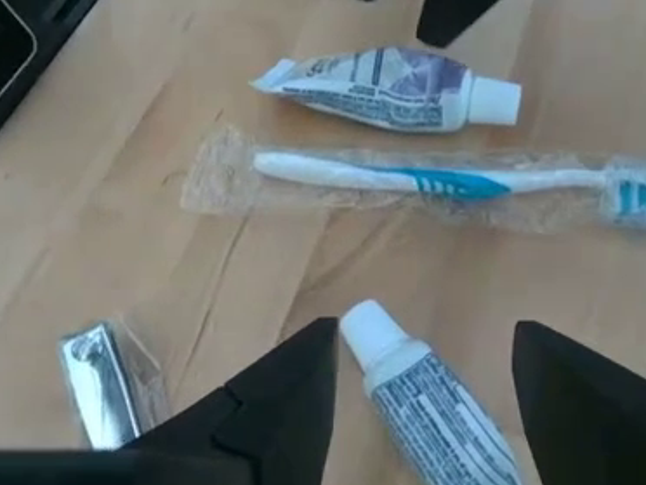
Quick one: depth of the white-capped tube @ 424,405? Reply in plain English.
Close to 15.6 centimetres.
